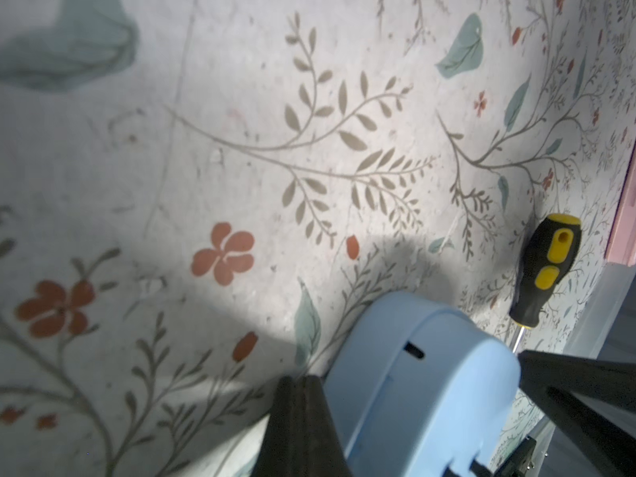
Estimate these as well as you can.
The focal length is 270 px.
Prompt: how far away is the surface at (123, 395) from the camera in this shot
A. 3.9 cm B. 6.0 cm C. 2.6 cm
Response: B. 6.0 cm

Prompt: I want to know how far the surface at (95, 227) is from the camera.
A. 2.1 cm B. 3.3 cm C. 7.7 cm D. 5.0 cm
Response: D. 5.0 cm

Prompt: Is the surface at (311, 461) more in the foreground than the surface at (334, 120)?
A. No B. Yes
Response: B. Yes

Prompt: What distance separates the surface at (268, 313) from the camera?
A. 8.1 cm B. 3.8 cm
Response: A. 8.1 cm

